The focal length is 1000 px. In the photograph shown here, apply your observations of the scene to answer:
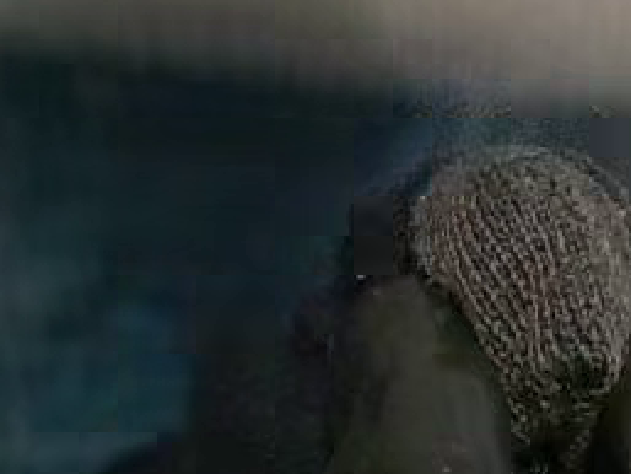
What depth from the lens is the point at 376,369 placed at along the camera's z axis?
0.075m

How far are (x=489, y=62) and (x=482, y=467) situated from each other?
8.47 inches

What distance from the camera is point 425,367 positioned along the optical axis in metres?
0.073

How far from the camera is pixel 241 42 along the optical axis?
24.3cm

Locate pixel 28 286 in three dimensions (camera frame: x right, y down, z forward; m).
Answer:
(-0.092, 0.016, 0.335)

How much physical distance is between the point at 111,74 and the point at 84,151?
3.9 centimetres

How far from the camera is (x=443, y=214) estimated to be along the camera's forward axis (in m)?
0.085

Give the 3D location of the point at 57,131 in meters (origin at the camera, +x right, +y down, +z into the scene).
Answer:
(-0.067, -0.028, 0.272)

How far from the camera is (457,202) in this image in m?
0.086

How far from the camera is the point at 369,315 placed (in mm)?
83

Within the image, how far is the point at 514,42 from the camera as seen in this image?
0.261m

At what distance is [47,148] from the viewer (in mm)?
279

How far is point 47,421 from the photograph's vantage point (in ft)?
1.273

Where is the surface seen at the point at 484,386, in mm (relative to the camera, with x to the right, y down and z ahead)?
(12, 11, 71)
